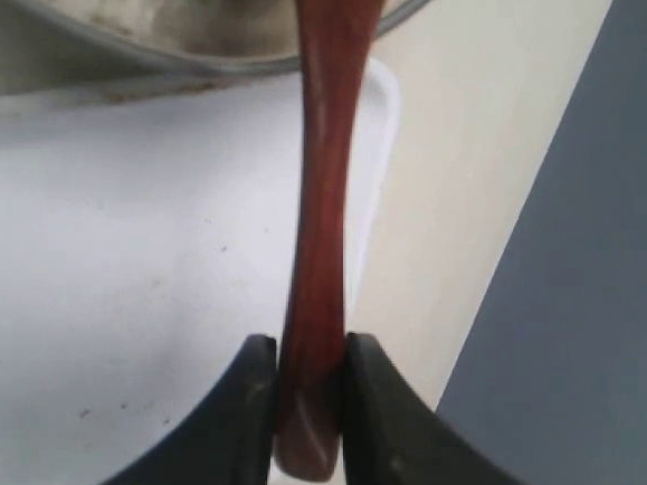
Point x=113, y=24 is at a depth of 0.135 metres.
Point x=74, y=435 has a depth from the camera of 0.213 metres.
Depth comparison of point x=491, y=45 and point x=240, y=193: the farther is point x=491, y=45.
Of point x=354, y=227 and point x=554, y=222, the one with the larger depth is point x=554, y=222.
